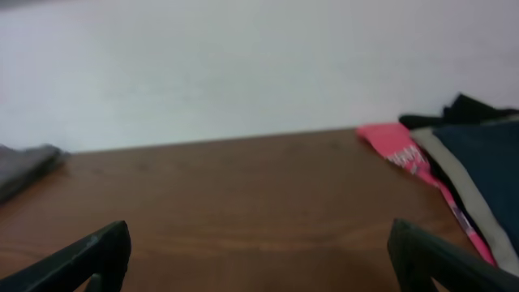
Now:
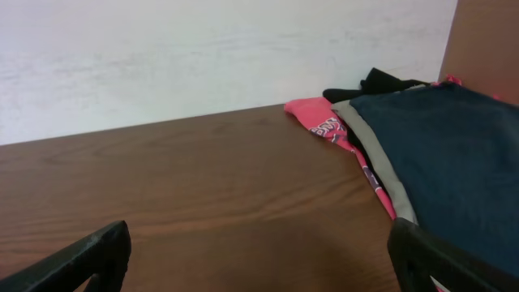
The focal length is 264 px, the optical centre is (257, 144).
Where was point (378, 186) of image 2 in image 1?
[471, 229]
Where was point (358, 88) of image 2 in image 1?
[440, 114]
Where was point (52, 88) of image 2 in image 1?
[146, 104]
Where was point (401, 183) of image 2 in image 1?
[502, 230]
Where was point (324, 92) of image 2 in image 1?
[400, 117]
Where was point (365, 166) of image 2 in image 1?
[453, 205]
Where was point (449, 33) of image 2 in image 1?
out of view
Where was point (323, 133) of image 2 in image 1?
[401, 163]
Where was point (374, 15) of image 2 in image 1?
[464, 39]
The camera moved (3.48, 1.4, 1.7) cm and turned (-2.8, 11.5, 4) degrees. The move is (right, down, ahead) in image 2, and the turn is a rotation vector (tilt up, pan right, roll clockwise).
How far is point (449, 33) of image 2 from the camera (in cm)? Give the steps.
In image 1: out of view, so can't triangulate
Estimated depth ≈ 59.5 cm
